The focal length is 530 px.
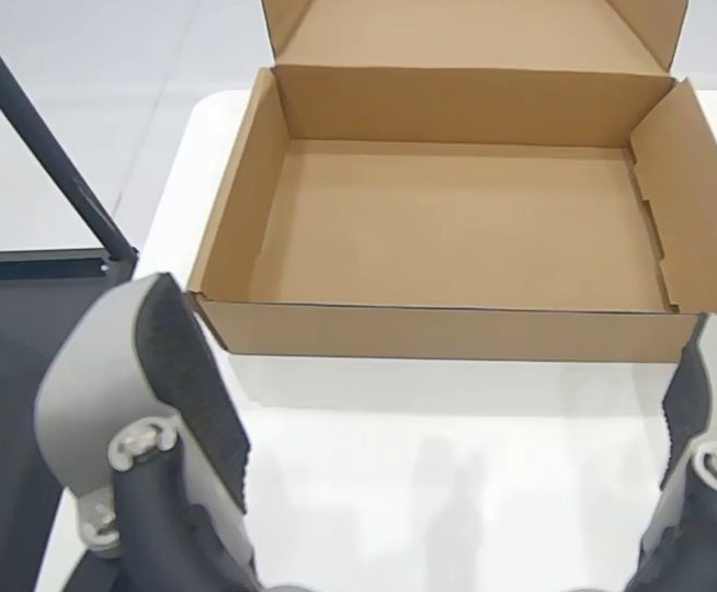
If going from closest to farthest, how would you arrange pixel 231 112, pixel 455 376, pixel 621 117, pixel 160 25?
1. pixel 455 376
2. pixel 621 117
3. pixel 231 112
4. pixel 160 25

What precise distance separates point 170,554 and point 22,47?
82.21 inches

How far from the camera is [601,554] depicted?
26.0cm

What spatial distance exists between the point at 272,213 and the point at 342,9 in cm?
22.7

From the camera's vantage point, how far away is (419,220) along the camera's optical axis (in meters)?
0.39

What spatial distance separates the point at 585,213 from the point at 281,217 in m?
0.23

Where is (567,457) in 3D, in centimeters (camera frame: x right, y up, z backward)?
(11.8, -9.2, -28.8)

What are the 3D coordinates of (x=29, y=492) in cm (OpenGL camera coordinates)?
(-29.1, -17.4, -47.7)

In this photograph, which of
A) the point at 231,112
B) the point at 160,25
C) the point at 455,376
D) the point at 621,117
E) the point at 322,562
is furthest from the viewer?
the point at 160,25

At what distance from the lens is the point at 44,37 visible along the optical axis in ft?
5.64

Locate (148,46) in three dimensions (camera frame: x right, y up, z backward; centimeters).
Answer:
(-64.6, 76.7, -164.8)

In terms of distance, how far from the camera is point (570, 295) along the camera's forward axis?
0.35 meters

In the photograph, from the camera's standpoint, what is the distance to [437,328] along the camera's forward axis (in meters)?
0.29

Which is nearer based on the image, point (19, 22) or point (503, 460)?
point (503, 460)

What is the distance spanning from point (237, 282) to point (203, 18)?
65.96 inches

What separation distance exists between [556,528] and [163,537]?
0.824 feet

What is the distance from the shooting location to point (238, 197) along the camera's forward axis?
0.34 metres

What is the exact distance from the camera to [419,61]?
1.373 feet

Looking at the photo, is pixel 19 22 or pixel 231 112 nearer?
pixel 231 112

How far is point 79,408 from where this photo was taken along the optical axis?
8.7 cm

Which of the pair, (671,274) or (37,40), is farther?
(37,40)

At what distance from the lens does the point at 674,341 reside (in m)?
0.29

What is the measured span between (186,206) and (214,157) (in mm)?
57
